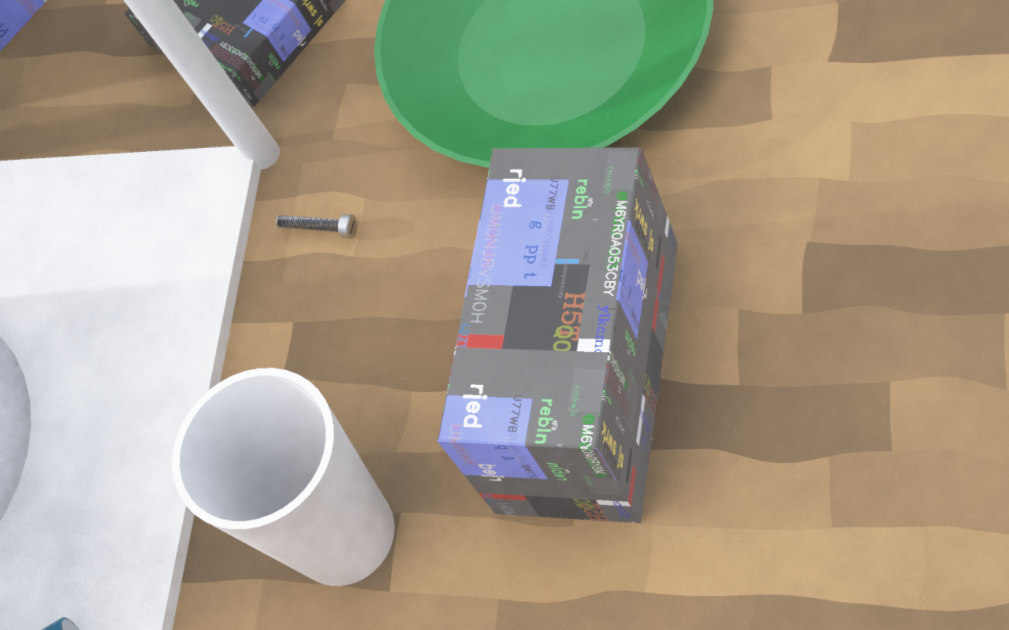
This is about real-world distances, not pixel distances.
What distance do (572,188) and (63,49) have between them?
0.358 metres

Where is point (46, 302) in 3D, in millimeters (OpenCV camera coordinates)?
(-221, -6, 824)

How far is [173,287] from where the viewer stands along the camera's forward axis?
0.807 meters

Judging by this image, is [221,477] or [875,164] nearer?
[221,477]

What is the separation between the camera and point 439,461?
0.738 m

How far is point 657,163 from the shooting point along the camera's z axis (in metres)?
0.775

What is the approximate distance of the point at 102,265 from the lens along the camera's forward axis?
0.824m

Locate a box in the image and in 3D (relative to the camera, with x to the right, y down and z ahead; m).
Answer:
[562, 335], at (0.022, 0.008, 0.655)

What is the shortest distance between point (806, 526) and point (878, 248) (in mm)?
128

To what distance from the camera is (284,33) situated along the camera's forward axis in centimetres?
84.5

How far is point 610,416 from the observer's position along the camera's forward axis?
648 millimetres

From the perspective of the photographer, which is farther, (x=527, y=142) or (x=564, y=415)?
(x=527, y=142)

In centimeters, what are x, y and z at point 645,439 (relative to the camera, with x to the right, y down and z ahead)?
(5.8, 5.1, 70.4)

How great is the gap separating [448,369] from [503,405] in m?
0.112

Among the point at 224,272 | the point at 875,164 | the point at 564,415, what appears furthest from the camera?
the point at 224,272

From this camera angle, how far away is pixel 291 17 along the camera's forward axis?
2.768ft

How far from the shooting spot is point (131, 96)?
2.890 ft

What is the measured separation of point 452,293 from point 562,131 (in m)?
0.092
